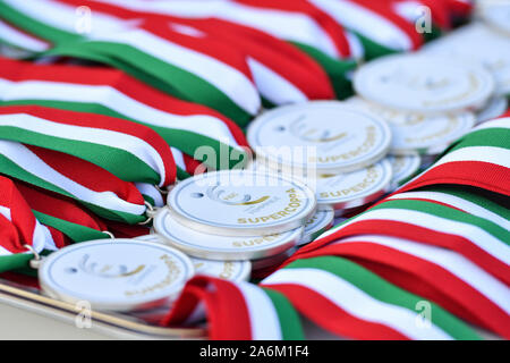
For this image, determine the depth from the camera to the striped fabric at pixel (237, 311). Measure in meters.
roughly 0.493 meters
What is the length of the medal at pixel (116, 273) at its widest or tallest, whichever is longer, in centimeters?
roughly 6.8 centimeters
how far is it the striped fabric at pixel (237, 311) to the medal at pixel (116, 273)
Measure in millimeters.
roughly 63 millimeters
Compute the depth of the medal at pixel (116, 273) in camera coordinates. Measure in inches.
roughly 20.5 inches
